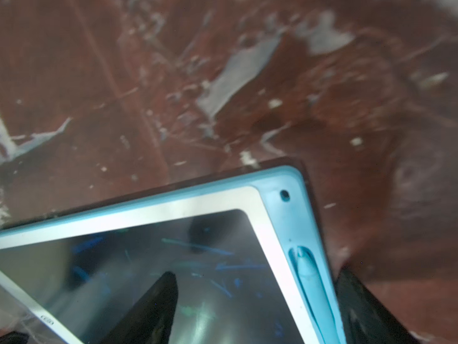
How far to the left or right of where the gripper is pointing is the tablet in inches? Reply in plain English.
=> Something like 0.5 in to the left.
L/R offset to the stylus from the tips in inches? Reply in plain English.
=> Estimate: 0.9 in to the right.
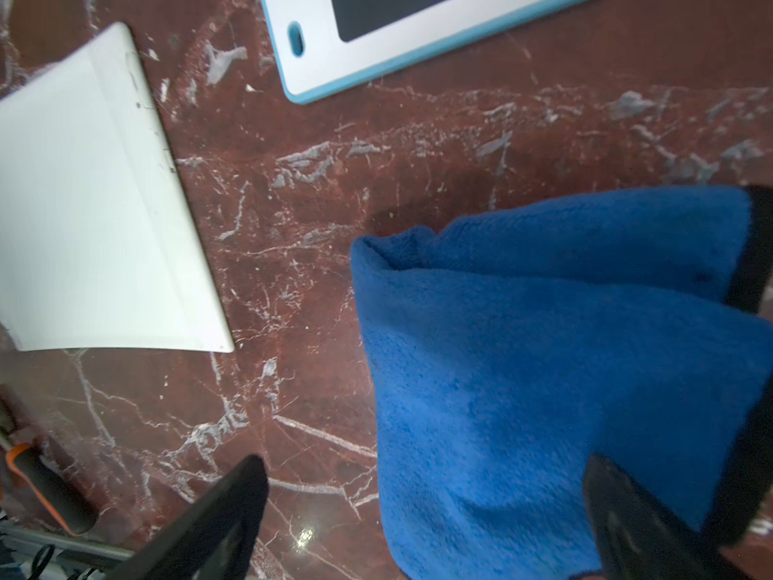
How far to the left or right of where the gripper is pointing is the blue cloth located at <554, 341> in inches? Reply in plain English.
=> Something like 1.5 in to the right.
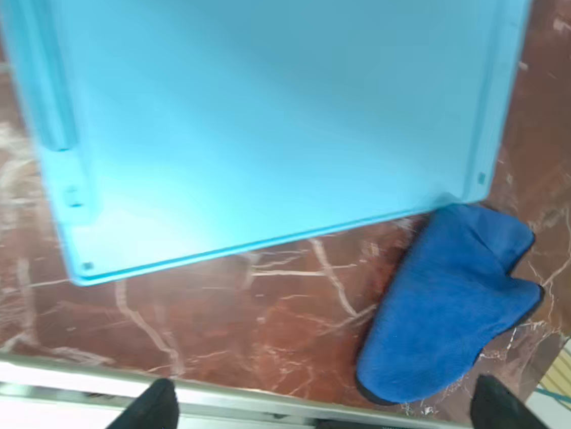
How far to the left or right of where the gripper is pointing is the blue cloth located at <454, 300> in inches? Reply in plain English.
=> Something like 4.1 in to the right.
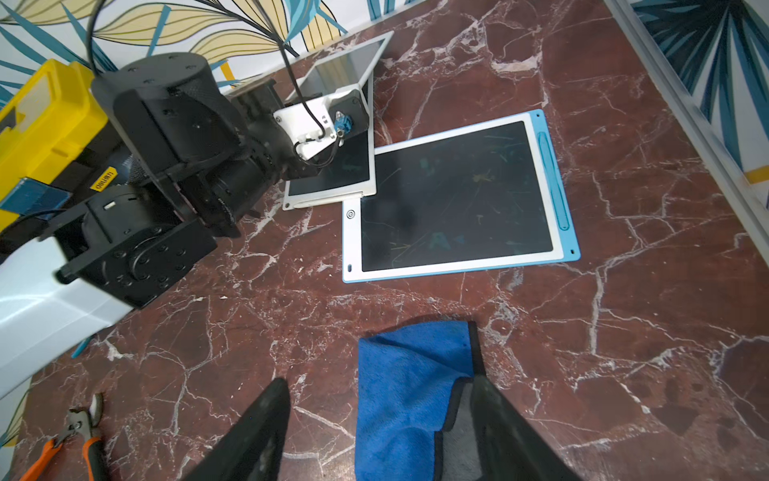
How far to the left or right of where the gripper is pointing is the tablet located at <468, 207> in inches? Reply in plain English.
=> Something like 4.5 in to the right.
